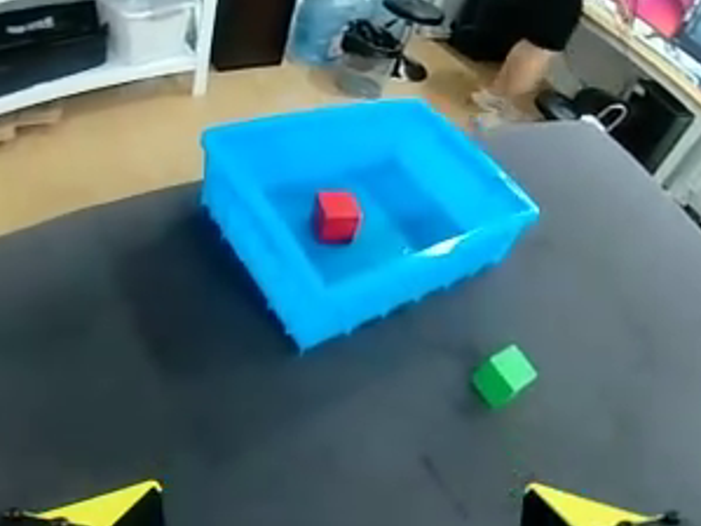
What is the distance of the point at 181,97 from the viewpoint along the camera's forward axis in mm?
1739

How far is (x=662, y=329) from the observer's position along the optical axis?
458 millimetres

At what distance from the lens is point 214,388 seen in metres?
0.290

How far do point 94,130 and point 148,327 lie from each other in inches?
58.95

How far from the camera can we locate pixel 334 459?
0.918 feet

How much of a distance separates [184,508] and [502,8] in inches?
116.04

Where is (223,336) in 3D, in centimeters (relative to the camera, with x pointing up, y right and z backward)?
(-4.8, -8.4, -31.6)

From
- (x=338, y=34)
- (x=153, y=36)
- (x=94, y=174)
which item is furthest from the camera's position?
(x=338, y=34)

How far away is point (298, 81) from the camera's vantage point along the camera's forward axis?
2026mm

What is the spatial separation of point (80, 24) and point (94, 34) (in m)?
0.090

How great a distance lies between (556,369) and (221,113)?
162.6cm

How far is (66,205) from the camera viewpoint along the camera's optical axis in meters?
1.267

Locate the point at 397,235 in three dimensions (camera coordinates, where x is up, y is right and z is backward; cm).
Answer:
(2.3, 4.0, -42.1)

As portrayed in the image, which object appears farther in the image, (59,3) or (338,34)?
(338,34)

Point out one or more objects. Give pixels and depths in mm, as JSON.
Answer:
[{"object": "red cube", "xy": [336, 214], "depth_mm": 372}]

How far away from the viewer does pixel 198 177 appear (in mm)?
1477

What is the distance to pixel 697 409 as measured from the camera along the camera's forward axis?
0.396 metres

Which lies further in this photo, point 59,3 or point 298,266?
point 59,3
